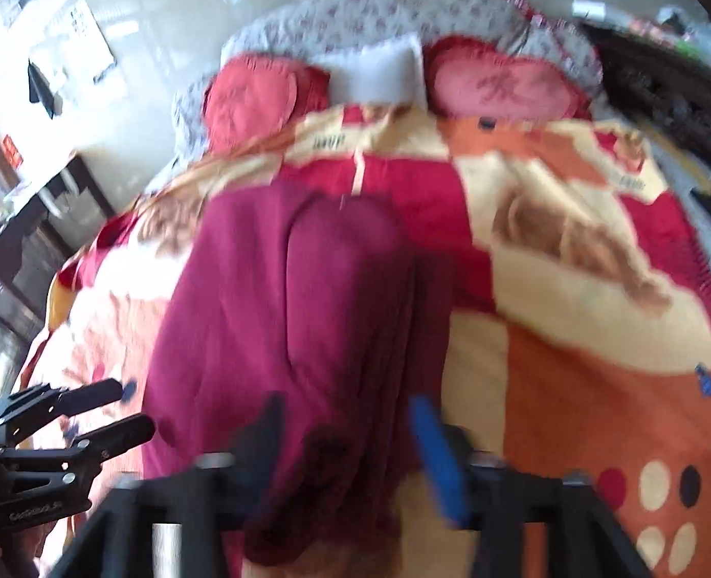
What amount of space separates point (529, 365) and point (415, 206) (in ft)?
0.721

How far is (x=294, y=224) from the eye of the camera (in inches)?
8.13

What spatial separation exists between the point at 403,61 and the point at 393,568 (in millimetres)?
882

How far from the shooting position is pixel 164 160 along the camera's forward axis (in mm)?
1392

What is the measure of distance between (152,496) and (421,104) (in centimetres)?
83.1

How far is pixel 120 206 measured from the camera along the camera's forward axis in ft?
5.128

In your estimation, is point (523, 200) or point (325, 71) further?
point (325, 71)

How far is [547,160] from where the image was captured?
0.365 meters

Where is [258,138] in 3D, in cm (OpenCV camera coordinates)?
(-17.6, -28.3, 52.2)

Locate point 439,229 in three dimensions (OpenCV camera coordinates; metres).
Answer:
(0.090, -0.064, 0.326)

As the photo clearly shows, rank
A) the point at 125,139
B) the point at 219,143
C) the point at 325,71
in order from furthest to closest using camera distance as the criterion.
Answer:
the point at 125,139, the point at 219,143, the point at 325,71

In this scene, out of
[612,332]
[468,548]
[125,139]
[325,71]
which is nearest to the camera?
[468,548]

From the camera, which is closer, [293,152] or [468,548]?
[468,548]

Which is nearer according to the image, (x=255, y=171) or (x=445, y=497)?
(x=445, y=497)

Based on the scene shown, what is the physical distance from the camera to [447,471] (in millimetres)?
74

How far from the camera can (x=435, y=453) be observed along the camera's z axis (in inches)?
3.32

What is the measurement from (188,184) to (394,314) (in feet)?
1.430

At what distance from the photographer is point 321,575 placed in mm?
133

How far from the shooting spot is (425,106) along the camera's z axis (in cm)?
68.4

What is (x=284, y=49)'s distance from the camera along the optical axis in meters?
0.694

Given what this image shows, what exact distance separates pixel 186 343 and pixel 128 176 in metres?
1.853

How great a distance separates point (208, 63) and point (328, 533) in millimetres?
1467

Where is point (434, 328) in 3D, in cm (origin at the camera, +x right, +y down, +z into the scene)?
(5.1, 2.5, 19.8)
